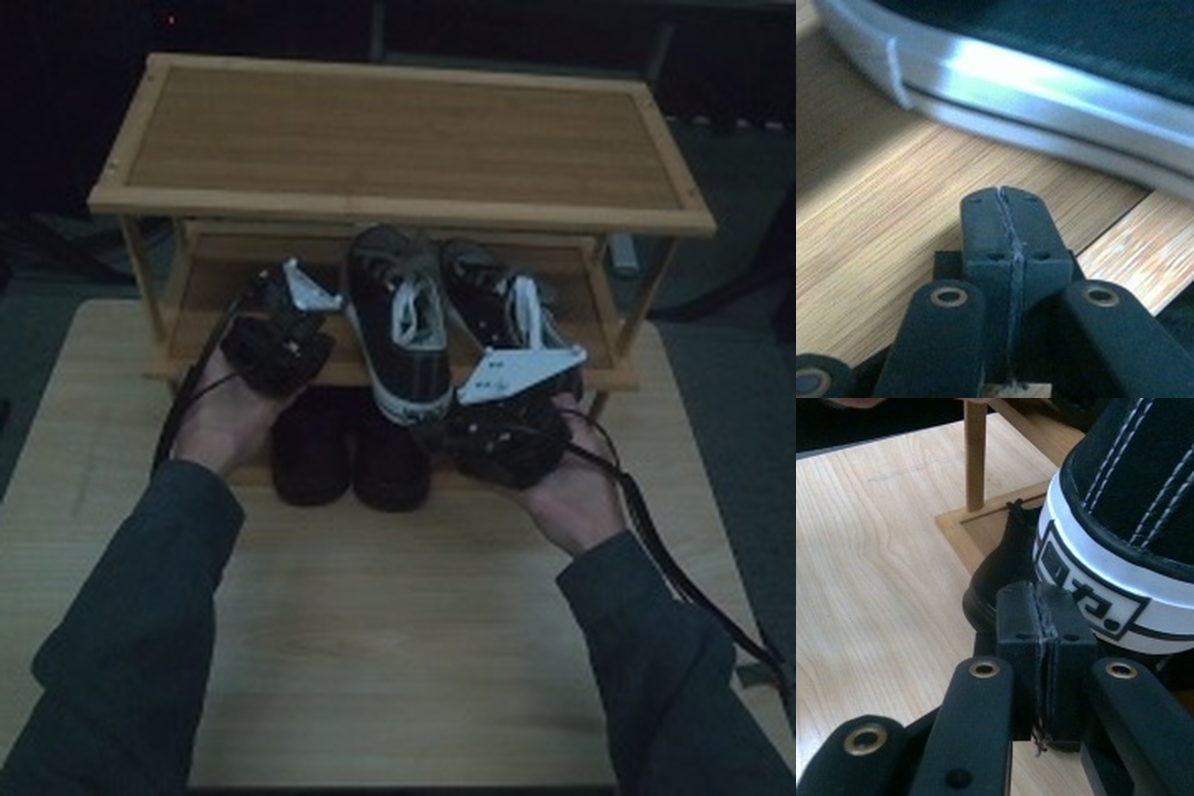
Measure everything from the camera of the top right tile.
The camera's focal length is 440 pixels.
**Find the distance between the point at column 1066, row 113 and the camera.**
Approximately 111mm.

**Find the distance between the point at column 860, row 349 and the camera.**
Approximately 105mm.

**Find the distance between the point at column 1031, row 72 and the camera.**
Approximately 111mm.

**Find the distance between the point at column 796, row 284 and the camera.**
Approximately 117mm.

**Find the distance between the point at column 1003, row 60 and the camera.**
Approximately 113mm.

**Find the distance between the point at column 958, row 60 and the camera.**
Approximately 117mm.

